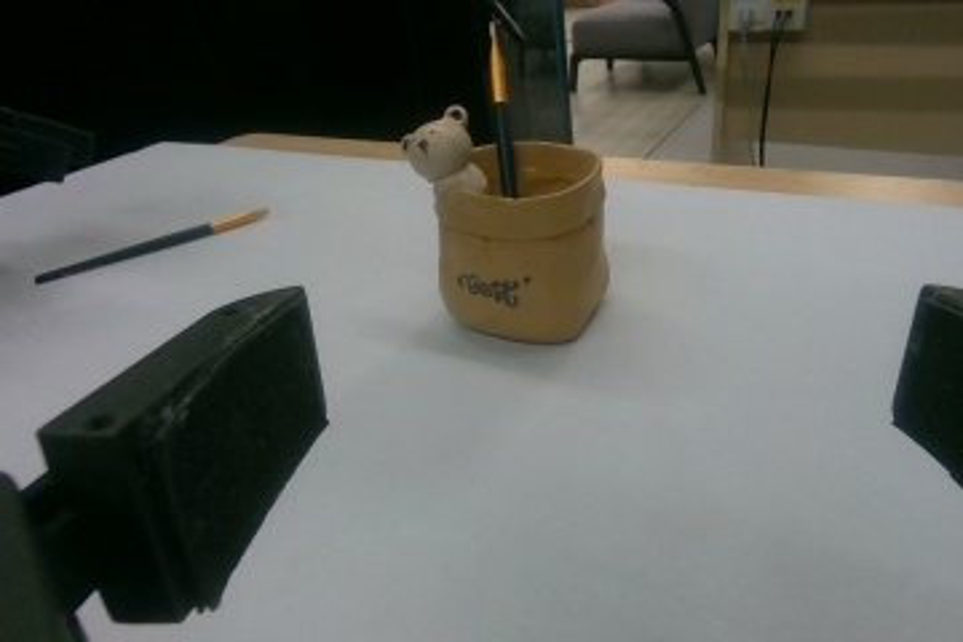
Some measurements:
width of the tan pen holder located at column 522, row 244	0.076 metres
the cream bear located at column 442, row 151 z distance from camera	0.243 metres
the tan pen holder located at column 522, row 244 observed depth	0.250 metres
